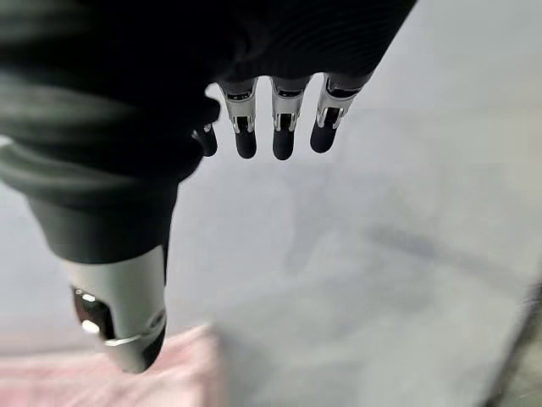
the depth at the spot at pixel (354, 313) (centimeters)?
34.0 centimeters
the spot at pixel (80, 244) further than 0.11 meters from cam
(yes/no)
No
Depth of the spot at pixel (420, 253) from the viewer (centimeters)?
35.0 centimeters
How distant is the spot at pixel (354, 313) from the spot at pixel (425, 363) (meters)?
0.206 meters
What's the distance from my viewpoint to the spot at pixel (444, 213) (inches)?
13.6 inches
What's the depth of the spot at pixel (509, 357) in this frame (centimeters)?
53.6 centimeters
